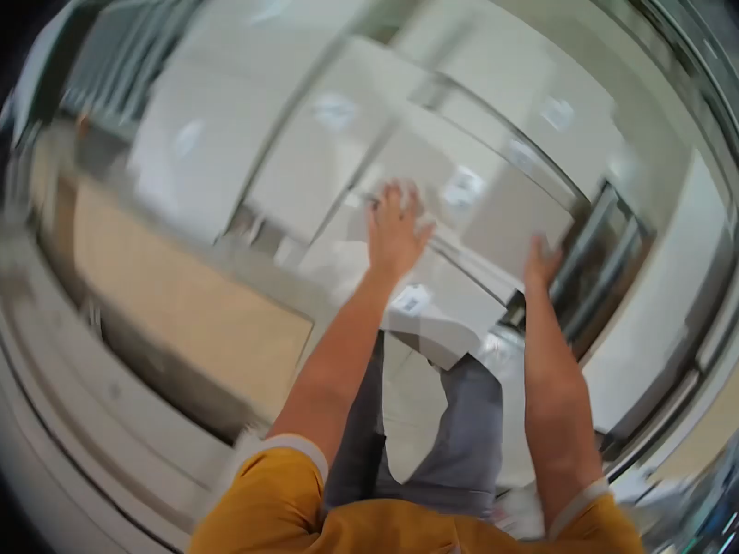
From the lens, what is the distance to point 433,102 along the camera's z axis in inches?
19.55

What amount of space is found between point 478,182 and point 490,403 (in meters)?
0.474

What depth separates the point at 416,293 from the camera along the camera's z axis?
624 millimetres

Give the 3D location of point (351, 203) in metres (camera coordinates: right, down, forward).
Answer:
(-0.037, -0.150, 0.565)

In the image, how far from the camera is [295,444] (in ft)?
0.791

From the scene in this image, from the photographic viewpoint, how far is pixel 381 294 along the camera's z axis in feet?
1.548

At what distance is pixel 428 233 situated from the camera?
1.727ft

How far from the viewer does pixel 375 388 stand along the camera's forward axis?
551mm

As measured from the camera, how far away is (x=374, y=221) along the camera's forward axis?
54.2cm

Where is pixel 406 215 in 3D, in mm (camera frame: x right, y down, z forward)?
(69, -115, 525)

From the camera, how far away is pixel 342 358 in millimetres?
372

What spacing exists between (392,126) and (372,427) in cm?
58.4

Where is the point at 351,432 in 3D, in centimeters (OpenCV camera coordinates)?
(-3.4, 26.7, 43.9)

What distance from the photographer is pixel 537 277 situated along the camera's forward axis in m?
0.466
